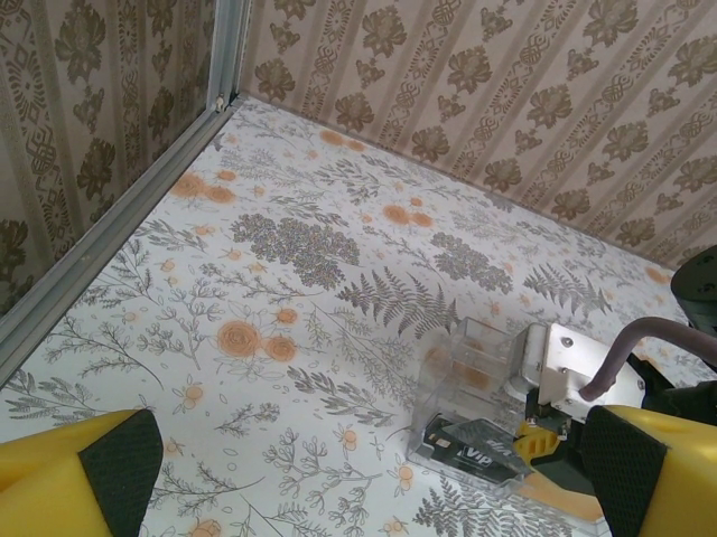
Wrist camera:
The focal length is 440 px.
Q: Pixel <639, 302> is how far from the camera (centimetres)?
A: 69.2
Q: What's the depth to pixel <394, 49> (centimetres)?
A: 65.8
Q: For this image, determine the depth of pixel <167, 225>. In centimetres, please.
A: 47.1
